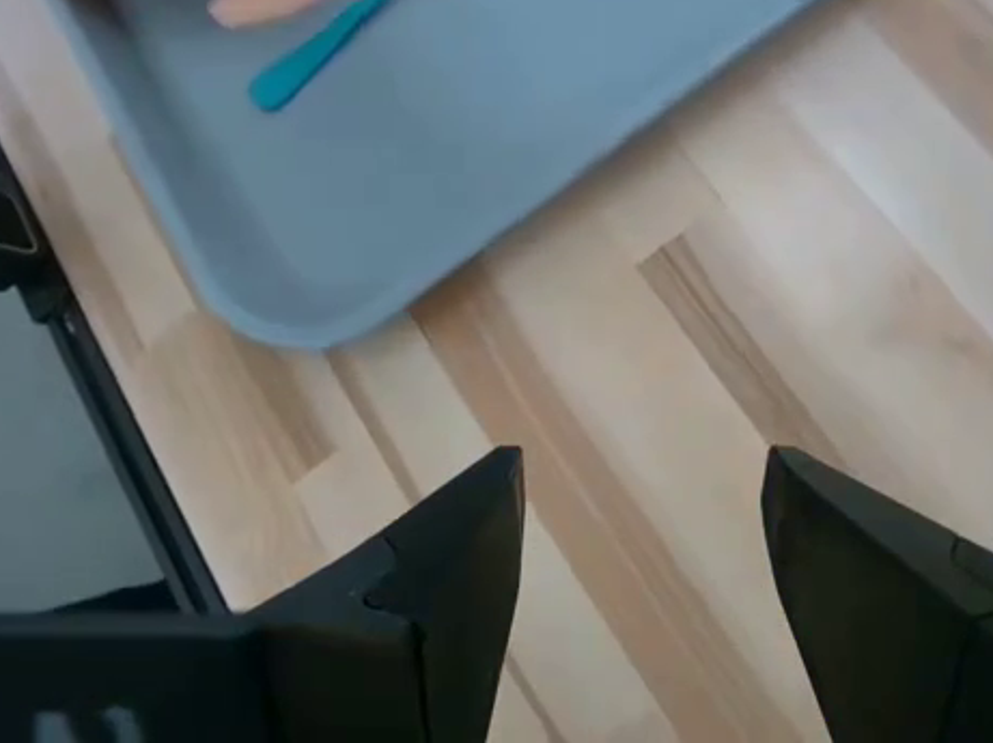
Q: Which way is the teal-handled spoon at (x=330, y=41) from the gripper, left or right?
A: left
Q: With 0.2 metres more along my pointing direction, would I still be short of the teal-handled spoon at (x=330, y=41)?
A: Yes
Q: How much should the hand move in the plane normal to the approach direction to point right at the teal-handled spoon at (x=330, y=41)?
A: Left: 0.135 metres, up: 0.083 metres
